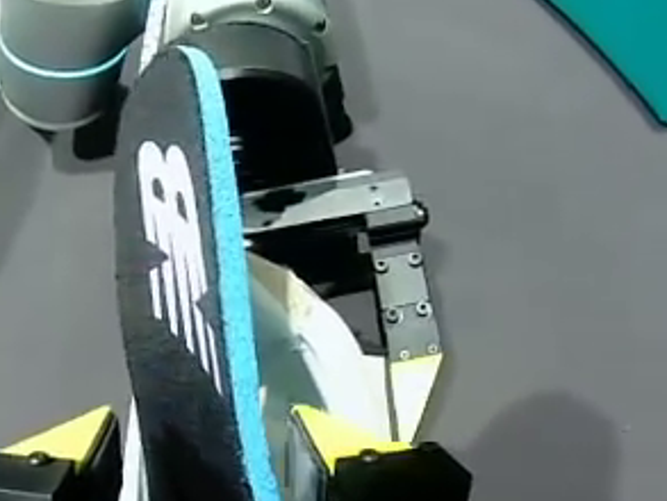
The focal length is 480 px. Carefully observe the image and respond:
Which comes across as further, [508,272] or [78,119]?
[78,119]

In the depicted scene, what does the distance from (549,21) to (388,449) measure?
1.153ft

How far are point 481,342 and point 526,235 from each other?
0.205 feet

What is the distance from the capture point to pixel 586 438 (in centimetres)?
17.9

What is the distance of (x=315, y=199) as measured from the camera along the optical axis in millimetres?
196

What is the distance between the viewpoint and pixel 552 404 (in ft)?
0.629

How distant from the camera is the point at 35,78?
0.266m

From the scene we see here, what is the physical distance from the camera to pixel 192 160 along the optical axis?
0.106 m

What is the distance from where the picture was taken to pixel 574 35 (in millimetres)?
307

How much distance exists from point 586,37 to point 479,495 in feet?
1.016

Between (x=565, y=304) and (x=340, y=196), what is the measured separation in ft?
0.401

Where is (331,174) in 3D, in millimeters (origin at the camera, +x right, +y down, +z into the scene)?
(-1, -32, 201)

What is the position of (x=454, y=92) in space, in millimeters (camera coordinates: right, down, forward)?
(84, -101, 302)

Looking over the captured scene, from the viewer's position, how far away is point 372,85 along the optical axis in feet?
1.063

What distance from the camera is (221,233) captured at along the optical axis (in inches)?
3.92

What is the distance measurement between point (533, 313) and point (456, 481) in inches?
5.91

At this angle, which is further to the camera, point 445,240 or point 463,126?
point 463,126

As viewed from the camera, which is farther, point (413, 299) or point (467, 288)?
point (467, 288)

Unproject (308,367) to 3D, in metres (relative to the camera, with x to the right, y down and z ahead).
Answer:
(-0.007, 0.034, 0.140)

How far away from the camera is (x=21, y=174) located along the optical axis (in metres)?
0.382

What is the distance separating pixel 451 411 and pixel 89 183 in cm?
30.9

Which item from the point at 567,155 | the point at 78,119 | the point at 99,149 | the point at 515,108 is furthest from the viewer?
the point at 99,149

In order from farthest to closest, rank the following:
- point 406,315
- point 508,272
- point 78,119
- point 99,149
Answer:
1. point 99,149
2. point 78,119
3. point 508,272
4. point 406,315
